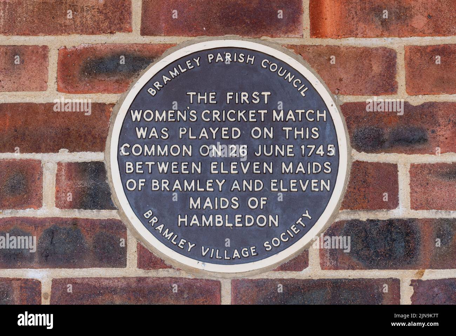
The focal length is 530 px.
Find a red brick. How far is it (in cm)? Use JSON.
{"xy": [135, 291], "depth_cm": 69.0}
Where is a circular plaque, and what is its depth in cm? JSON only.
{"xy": [228, 155], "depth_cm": 68.5}
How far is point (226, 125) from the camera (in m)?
0.685
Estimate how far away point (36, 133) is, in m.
0.690
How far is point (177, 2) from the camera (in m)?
0.691
